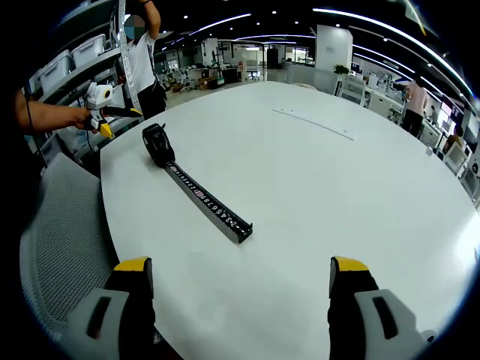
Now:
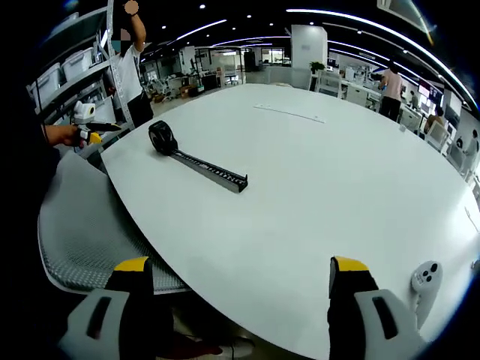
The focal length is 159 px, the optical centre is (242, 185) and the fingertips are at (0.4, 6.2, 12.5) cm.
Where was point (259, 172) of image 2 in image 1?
[266, 205]
